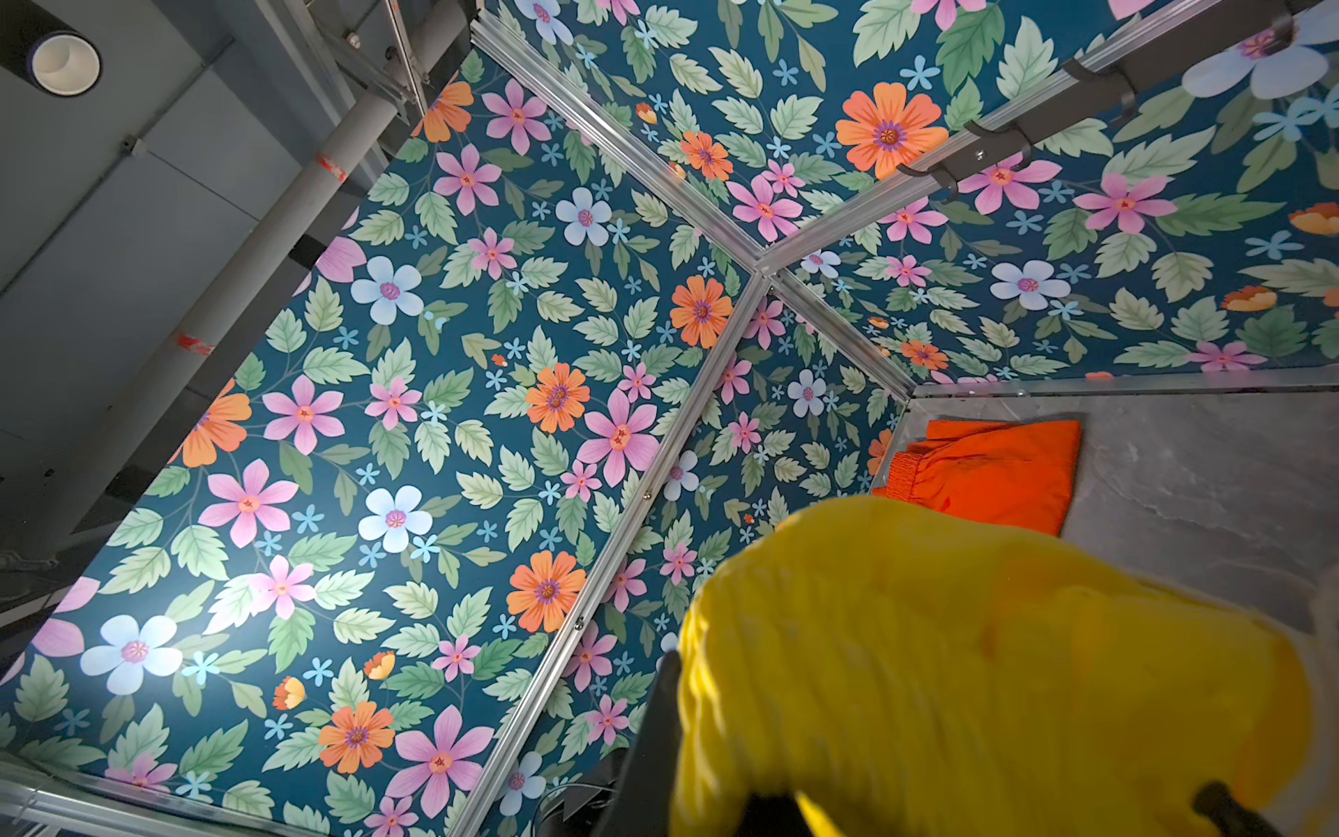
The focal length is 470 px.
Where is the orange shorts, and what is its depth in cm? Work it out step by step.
Pixel: (992, 471)
Edge pixels: (906, 449), (1074, 479)
Apparent size = √((1074 − 906)² + (479 − 449)²) = 171 px
True size ≈ 24.4 cm
Distance from the camera = focal length × true size / apparent size = 470 × 24.4 / 171 = 67.1 cm
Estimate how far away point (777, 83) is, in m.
0.53
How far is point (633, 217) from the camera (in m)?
0.79
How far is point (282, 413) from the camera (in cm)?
62.1
